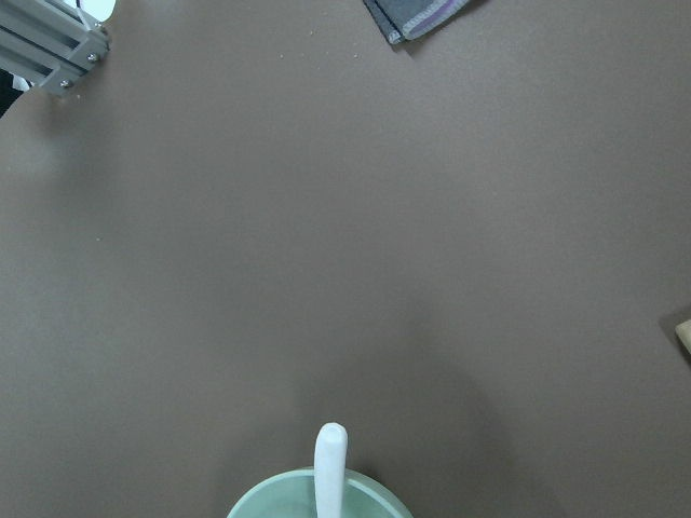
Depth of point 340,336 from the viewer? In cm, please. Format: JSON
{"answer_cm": 33.9}

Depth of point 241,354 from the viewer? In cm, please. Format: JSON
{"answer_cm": 36.1}

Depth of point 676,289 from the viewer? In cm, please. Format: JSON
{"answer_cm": 27.9}

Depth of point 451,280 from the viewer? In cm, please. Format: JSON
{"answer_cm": 31.8}

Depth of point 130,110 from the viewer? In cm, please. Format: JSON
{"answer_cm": 40.6}

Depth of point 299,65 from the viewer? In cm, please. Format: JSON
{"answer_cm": 36.2}

